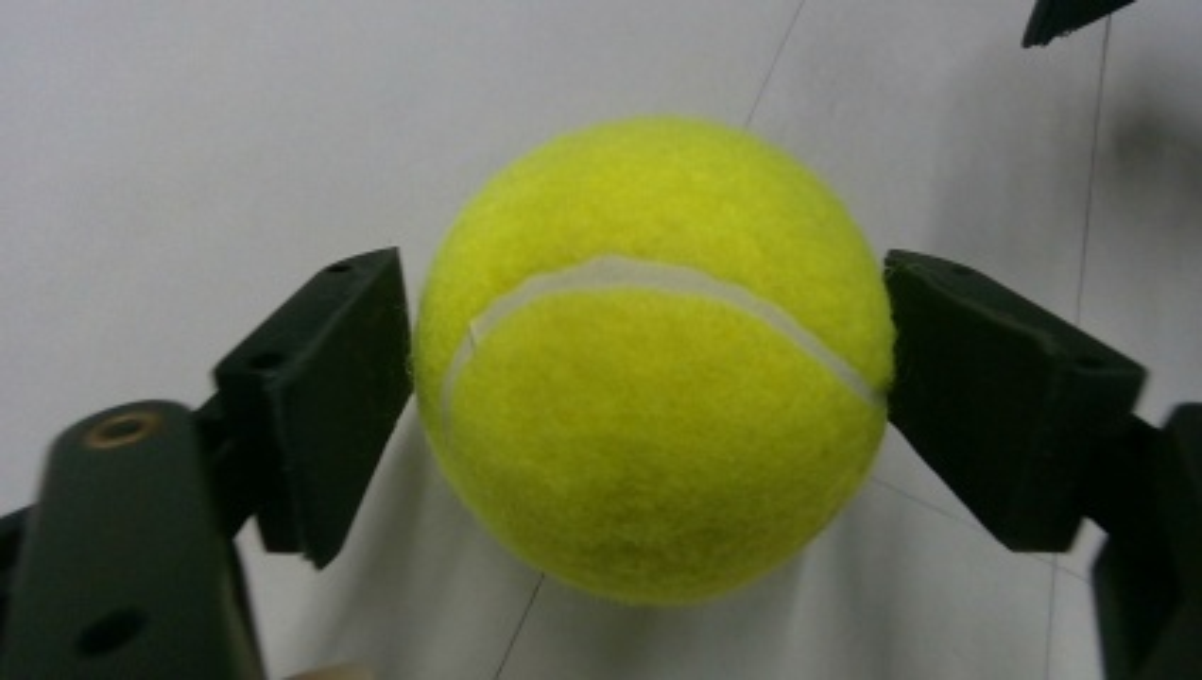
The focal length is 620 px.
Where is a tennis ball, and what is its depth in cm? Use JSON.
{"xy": [653, 344], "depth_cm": 5.8}
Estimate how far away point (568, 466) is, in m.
0.06
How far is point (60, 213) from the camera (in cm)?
11.9
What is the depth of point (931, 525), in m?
0.12
